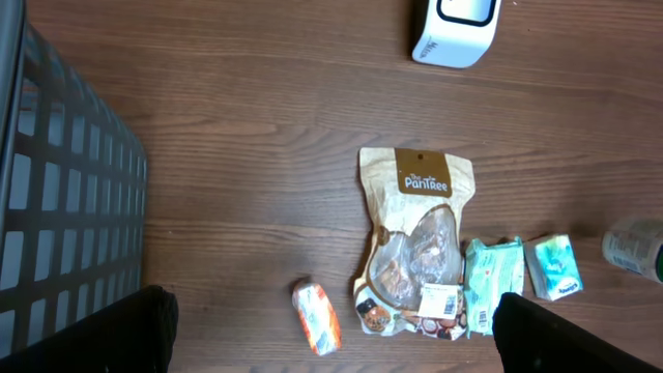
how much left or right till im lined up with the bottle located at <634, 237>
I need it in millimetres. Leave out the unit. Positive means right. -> +342
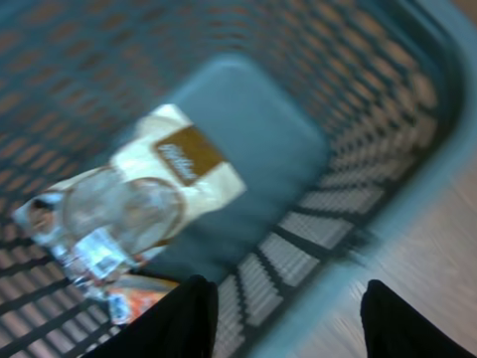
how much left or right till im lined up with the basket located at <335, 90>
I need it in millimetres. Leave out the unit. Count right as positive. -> +54
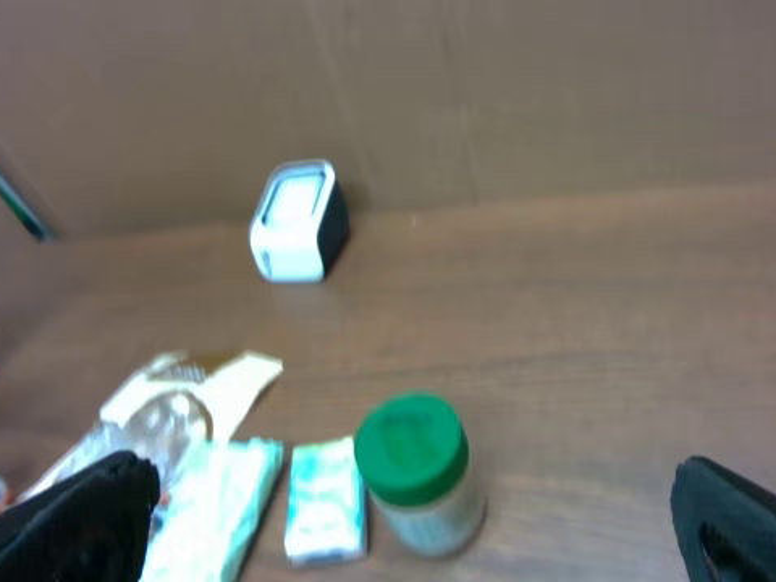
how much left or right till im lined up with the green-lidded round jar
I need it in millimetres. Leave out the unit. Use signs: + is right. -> -7
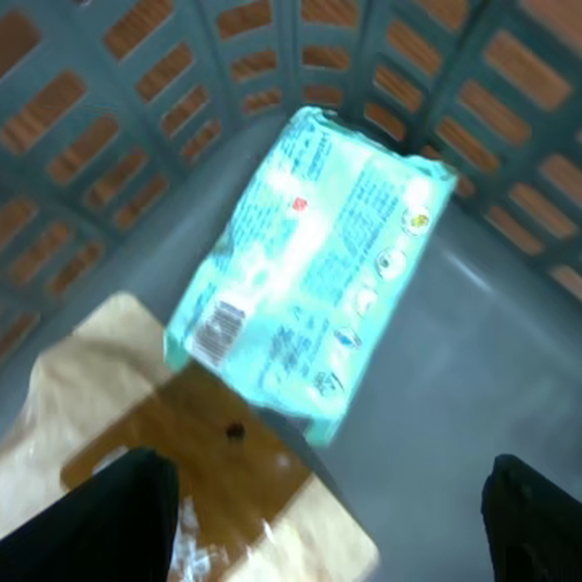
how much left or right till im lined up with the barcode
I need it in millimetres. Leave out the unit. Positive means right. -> -41
